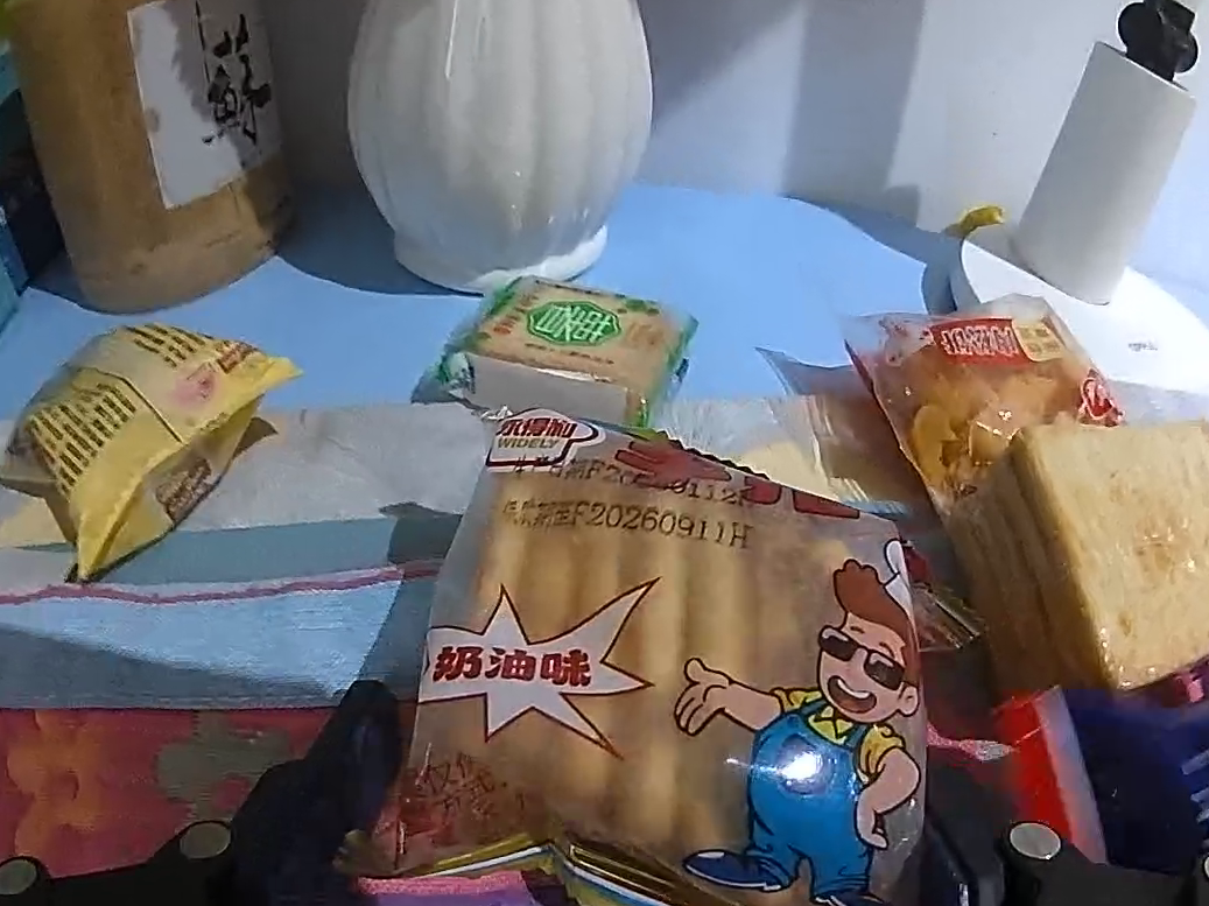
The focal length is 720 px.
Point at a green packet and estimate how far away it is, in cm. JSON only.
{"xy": [585, 352], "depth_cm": 17.5}
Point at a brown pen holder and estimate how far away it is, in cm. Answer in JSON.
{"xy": [145, 57], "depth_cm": 14.9}
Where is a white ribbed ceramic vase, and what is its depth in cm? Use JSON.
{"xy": [500, 84], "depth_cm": 16.2}
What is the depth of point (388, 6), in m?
0.155
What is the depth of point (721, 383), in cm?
20.4
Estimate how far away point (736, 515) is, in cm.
10.1
